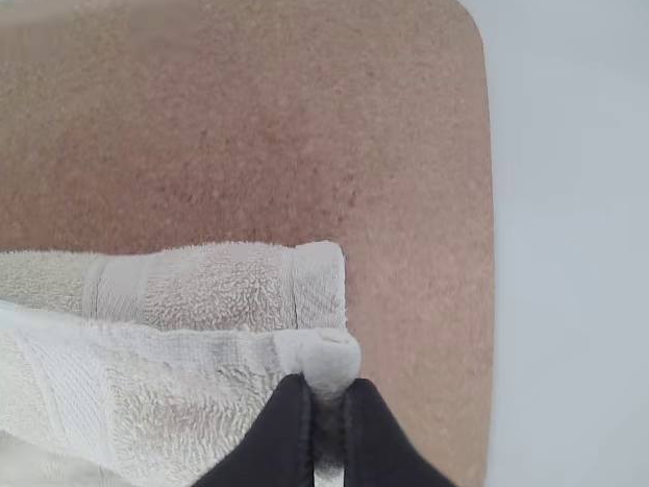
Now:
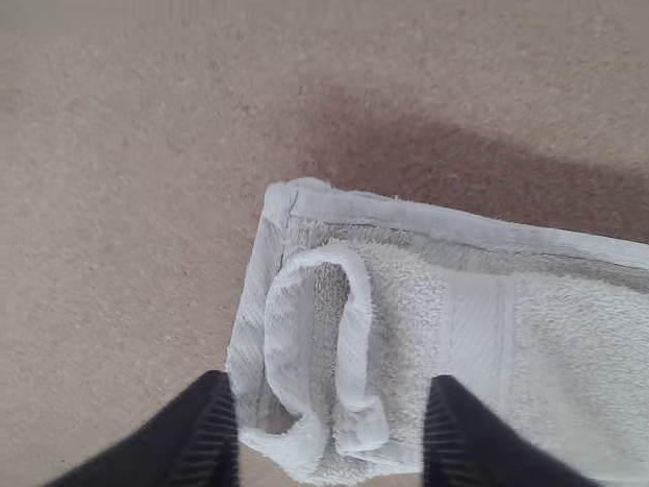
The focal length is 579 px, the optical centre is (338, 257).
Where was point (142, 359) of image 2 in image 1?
out of view
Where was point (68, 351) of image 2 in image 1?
out of view
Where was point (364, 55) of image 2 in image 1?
out of view
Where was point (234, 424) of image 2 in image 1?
on the gripper
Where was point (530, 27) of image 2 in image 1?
out of view
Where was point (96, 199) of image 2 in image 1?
out of view
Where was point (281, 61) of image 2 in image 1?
out of view
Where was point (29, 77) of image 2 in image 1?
out of view
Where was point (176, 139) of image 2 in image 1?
out of view
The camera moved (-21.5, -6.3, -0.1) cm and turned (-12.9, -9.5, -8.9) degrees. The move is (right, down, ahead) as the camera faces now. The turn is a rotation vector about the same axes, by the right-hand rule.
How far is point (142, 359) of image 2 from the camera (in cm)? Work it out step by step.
In image 1: out of view, so can't triangulate
Depth ≈ 25.0 cm
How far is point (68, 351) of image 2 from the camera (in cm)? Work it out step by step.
In image 1: out of view, so can't triangulate
Depth ≈ 25.4 cm
